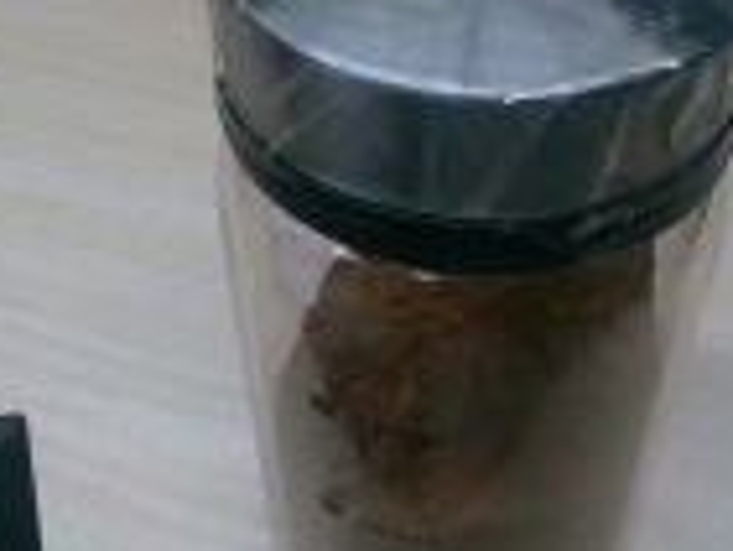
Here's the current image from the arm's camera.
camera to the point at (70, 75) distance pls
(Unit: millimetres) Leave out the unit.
267

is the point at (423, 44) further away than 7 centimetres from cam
yes

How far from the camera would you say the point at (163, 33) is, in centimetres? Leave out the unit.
27.9

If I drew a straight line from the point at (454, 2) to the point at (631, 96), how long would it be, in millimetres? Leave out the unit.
18

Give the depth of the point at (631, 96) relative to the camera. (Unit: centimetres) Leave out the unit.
9.3

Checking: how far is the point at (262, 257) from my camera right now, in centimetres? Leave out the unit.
11.8

